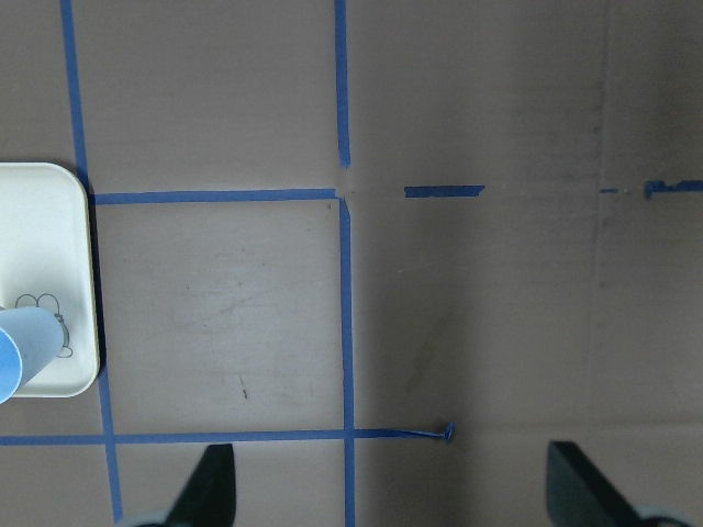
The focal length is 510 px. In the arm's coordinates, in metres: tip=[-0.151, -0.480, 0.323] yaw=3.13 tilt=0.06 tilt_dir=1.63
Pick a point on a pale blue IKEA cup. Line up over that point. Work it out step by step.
Pale blue IKEA cup: at (30, 332)
Where the gripper would land: (366, 270)
Error right in the image ~ -0.289 m
Error up in the image ~ -0.040 m
Image right, in the arm's axes = (cos(yaw), sin(yaw)) = (cos(3.13), sin(3.13)) = (-1.000, 0.012)
Image up, in the arm's axes = (-sin(yaw), cos(yaw)) = (-0.012, -1.000)
Move = error right * image right + error up * image up = -0.289 * (-1.000, 0.012) + (-0.040) * (-0.012, -1.000) = (0.289, 0.037) m
Goal = tip + move = (-0.151, -0.480) + (0.289, 0.037) = (0.138, -0.443) m
Distance to move = sqrt(0.289**2 + 0.037**2) = 0.291 m
Lined up to begin with (within 0.02 m)? 0.291 >= 0.02, so no
